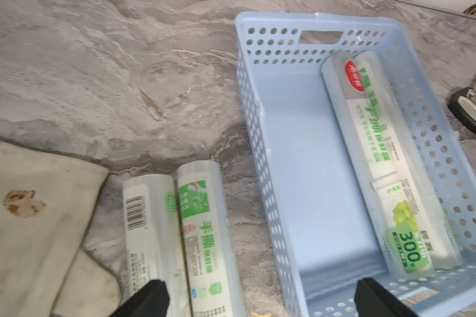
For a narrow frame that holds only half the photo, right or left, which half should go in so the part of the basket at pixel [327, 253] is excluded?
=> left
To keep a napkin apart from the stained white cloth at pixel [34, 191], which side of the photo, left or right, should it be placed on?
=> right
